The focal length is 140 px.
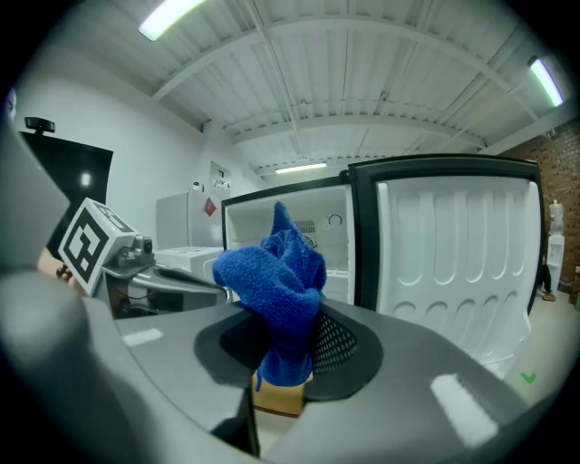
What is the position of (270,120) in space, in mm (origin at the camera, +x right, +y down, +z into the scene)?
(-332, -1806, 1892)

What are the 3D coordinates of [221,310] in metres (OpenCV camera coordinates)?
(-0.040, 0.047, 0.068)

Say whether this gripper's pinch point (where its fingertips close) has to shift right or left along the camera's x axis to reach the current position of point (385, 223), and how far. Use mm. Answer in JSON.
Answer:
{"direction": "right", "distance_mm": 147}

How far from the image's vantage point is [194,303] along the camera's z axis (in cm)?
10.6

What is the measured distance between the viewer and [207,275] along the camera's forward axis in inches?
23.25

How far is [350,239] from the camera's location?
10.33 inches

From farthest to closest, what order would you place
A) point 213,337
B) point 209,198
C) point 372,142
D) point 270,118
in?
point 372,142, point 270,118, point 209,198, point 213,337

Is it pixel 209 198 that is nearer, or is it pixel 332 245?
pixel 332 245

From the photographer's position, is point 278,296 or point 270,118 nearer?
point 278,296

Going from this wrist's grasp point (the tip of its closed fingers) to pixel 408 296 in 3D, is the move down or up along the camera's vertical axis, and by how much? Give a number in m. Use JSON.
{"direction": "down", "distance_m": 0.058}

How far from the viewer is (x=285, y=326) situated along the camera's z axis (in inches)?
2.89

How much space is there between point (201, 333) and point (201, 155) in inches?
92.45

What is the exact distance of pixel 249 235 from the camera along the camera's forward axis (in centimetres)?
47.3

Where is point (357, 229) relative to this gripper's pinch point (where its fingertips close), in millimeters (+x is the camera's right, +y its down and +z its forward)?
(116, -53, 105)

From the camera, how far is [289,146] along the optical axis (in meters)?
2.66

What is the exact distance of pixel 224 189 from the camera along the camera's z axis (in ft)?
6.70

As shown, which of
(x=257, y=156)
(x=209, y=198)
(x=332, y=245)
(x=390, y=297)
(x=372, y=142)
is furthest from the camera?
(x=257, y=156)

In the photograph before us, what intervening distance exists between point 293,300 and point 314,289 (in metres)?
0.02

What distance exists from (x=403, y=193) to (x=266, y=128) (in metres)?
2.61

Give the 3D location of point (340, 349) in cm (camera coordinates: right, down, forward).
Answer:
(2.8, 6.8, 6.1)

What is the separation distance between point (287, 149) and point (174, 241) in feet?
9.02

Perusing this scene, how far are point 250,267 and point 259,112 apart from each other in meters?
2.49

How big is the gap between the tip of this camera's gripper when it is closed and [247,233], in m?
0.39

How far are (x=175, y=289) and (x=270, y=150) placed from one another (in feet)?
10.79

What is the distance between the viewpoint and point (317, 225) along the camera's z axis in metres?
0.50

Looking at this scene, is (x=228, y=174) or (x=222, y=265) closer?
(x=222, y=265)

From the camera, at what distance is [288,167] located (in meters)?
3.05
